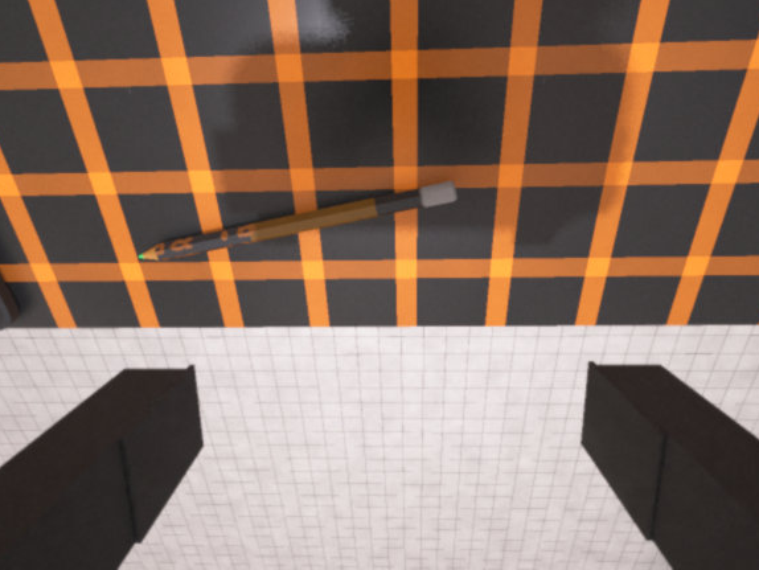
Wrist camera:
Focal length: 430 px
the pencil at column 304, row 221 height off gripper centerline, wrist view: Up 2.8 cm
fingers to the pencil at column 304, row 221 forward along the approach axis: 8.7 cm
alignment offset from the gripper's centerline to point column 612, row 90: Right 8.0 cm, then up 7.6 cm
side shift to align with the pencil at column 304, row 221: Left 3.4 cm
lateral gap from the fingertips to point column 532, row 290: Right 6.4 cm
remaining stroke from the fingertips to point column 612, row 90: 8.0 cm
